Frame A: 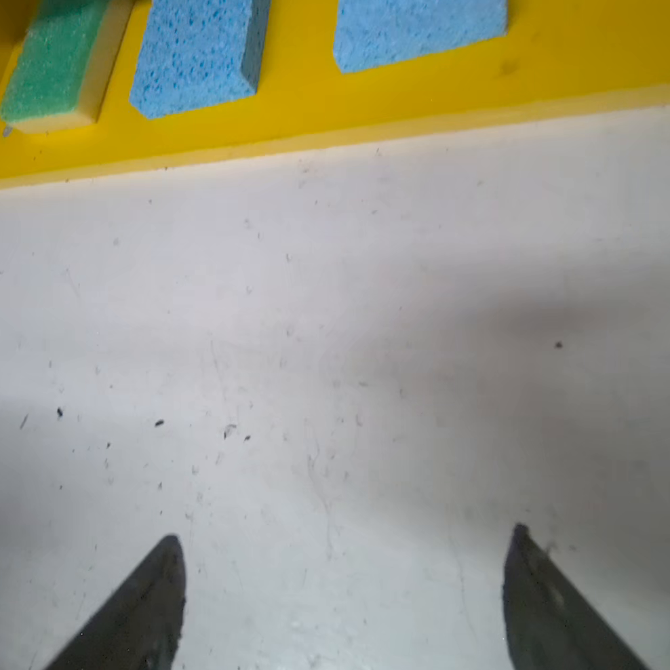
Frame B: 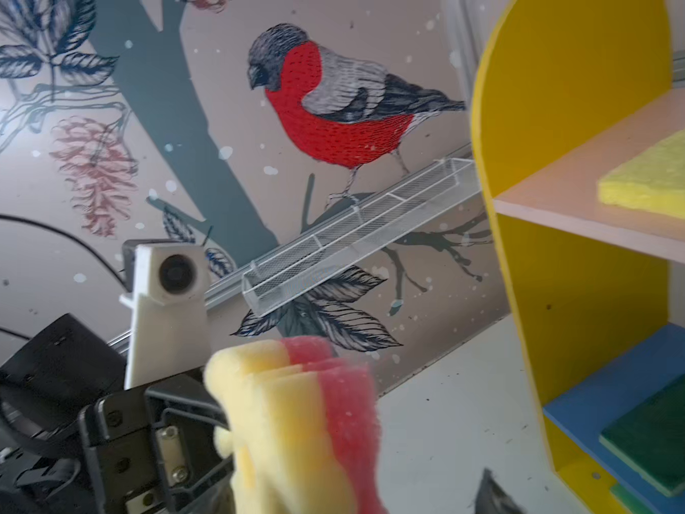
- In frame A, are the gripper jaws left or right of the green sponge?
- right
